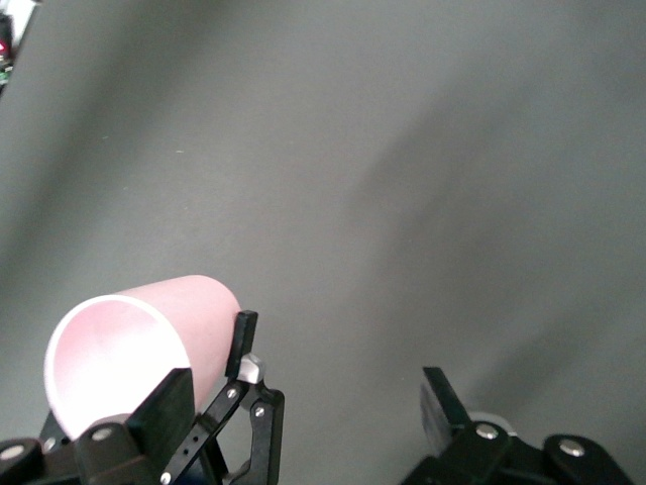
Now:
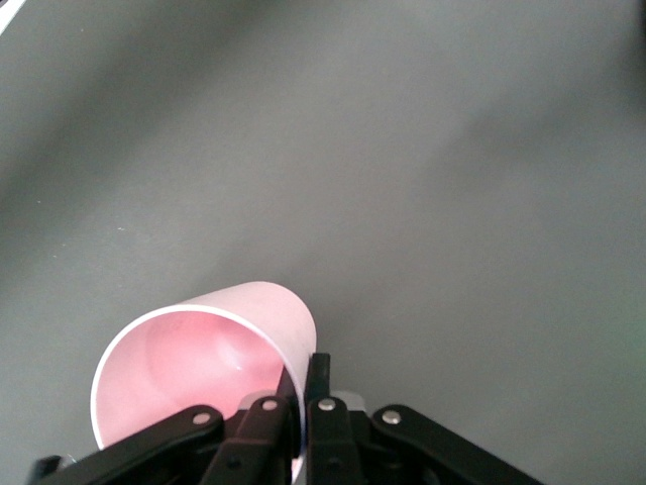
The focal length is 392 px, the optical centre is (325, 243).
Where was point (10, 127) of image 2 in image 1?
[68, 69]
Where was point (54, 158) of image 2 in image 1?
[108, 91]
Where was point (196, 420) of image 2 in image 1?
on the gripper
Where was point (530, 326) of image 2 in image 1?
[594, 189]
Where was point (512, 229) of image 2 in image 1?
[562, 86]
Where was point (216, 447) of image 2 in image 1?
on the gripper
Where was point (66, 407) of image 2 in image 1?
hidden
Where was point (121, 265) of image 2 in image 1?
[182, 186]
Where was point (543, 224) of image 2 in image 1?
[596, 74]
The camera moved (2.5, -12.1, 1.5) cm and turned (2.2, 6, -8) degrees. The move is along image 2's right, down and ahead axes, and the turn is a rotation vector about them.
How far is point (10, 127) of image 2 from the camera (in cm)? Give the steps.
Same point in image 1: (68, 69)
Lens distortion: small
With the camera's turn undone = (68, 69) rotated by (-2.2, -6, 8) degrees = (39, 36)
Disparity in y = 36 - 127 = -91 px
Pixels from centre = 36 - 243 = -207 px
Depth = (focal length × move down - pixels from centre × move ahead) / disparity = (392 × (-12.1) - (-207) × 1.5) / (-91) = (-4743.2 - (-310.5)) / (-91) = -4432.7 / (-91) = 48.7 cm
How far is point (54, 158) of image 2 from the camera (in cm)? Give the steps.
Same point in image 1: (108, 91)
Lens distortion: small
With the camera's turn undone = (108, 91) rotated by (-2.2, -6, 8) degrees = (79, 66)
Disparity in y = 66 - 158 = -92 px
Pixels from centre = 66 - 243 = -177 px
Depth = (focal length × move down - pixels from centre × move ahead) / disparity = (392 × (-12.1) - (-177) × 1.5) / (-92) = (-4743.2 - (-265.5)) / (-92) = -4477.7 / (-92) = 48.7 cm
